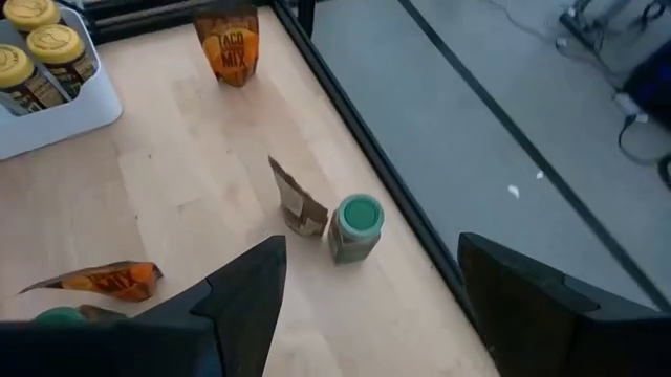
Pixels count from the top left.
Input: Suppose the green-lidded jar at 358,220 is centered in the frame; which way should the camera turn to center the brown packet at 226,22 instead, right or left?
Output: Left
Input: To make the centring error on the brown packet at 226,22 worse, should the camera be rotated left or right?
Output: Right
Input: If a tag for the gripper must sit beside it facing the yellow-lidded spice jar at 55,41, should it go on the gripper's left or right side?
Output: Left
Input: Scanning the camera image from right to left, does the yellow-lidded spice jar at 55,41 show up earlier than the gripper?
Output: No
